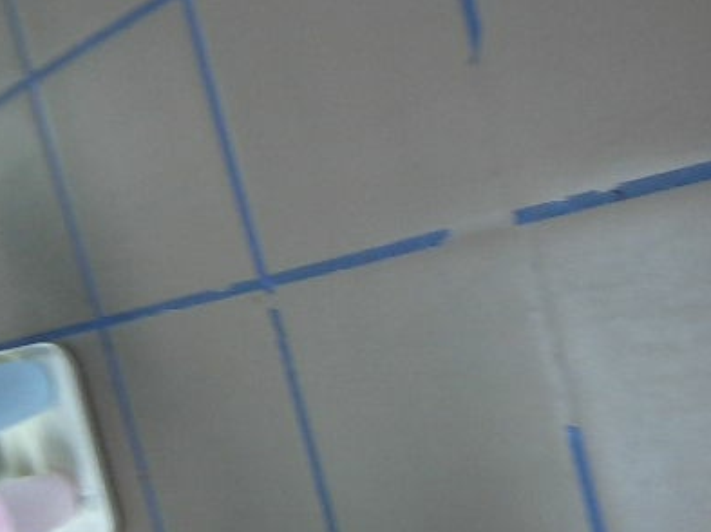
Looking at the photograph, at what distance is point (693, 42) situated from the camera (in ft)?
1.437

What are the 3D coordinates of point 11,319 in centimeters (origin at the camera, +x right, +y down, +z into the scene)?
(-36.2, 5.7, 92.4)

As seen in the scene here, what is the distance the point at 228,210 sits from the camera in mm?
689

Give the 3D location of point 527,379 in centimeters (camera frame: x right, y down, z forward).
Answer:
(11.2, 7.4, 54.3)

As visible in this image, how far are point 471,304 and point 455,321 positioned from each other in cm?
1.8

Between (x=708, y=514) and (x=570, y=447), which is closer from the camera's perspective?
(x=708, y=514)

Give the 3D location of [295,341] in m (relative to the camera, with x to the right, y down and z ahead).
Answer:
(-0.047, 0.060, 0.671)

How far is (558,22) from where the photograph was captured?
0.487m

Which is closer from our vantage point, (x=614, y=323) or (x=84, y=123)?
(x=614, y=323)

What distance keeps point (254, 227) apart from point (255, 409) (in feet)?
0.509

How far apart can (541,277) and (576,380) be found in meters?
0.069

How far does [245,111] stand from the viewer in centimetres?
66.2

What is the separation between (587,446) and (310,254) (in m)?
0.250

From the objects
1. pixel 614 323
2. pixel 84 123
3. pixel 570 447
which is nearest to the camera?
pixel 614 323

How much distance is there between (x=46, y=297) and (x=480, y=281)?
20.10 inches

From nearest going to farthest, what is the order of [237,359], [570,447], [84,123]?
[570,447] → [237,359] → [84,123]

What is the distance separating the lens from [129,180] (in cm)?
76.2

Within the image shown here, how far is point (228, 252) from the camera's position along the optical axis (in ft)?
2.288

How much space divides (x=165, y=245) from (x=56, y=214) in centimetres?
15.6

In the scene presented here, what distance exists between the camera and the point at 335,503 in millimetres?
675

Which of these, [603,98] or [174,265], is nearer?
[603,98]

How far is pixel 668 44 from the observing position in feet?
1.466

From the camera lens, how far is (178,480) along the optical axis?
2.622ft
